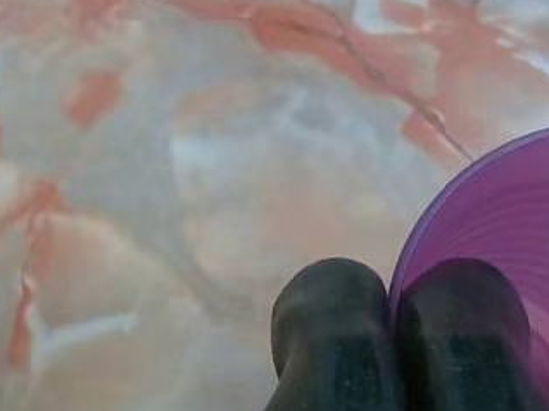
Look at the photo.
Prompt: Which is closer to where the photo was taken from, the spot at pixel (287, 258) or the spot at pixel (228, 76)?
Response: The spot at pixel (287, 258).

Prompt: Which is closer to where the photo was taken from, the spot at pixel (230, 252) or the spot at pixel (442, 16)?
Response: The spot at pixel (230, 252).

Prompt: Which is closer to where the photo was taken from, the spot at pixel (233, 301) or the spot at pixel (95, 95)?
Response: The spot at pixel (233, 301).

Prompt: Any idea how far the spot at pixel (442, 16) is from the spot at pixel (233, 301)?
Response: 0.126 meters.

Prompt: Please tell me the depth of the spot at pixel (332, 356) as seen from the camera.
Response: 0.073 meters.

